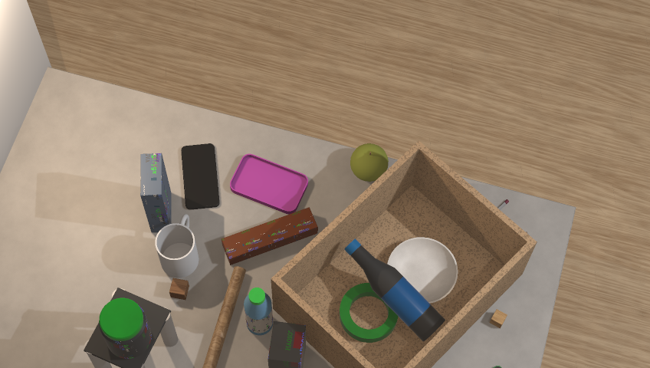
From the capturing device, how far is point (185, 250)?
2.433 meters

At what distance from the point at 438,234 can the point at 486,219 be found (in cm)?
14.5

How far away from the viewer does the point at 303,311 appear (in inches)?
87.49

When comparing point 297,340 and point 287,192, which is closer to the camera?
point 297,340

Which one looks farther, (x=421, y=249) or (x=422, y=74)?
(x=422, y=74)

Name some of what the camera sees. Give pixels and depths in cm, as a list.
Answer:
- mug (177, 248): 243.4 cm
- box (155, 191): 229.0 cm

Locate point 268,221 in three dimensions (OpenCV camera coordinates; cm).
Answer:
(-11.2, 7.5, 242.8)

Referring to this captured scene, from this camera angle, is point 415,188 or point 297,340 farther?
point 415,188

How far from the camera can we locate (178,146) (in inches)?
99.74

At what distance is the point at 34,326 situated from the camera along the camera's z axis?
2.365m

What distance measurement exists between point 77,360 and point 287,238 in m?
0.470

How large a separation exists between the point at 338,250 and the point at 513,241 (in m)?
0.346

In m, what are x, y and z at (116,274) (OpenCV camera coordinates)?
(-0.412, 0.180, 2.413)

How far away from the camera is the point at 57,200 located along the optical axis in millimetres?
2478

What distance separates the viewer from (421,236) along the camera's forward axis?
8.050 feet

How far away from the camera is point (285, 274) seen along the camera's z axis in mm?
2241

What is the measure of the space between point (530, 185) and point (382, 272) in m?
1.108

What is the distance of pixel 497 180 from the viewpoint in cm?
331.9
